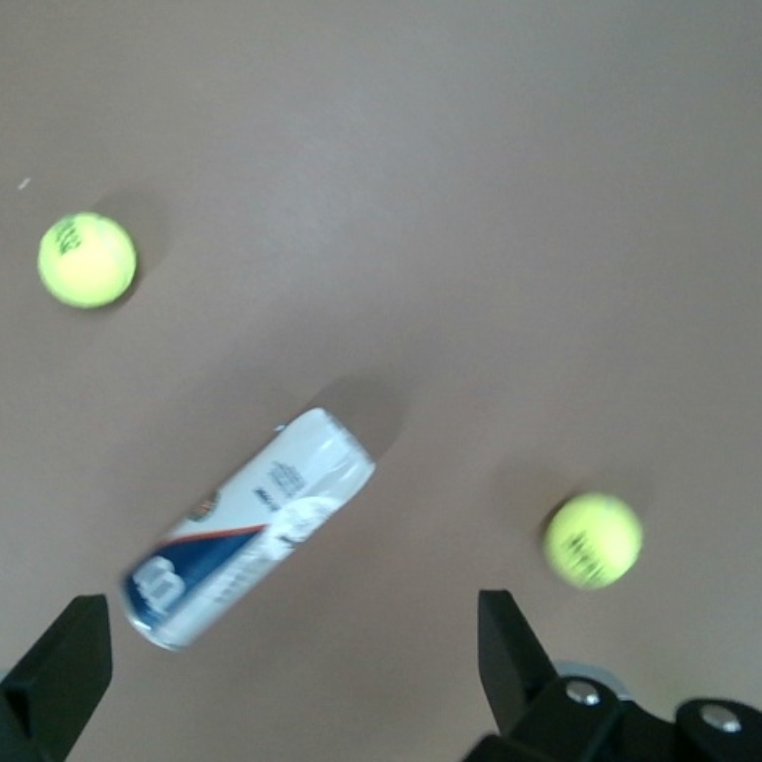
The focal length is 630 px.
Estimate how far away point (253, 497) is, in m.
0.47
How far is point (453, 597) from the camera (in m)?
0.56
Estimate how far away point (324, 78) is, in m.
0.49
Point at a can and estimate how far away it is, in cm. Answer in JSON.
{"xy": [237, 536], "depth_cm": 46.6}
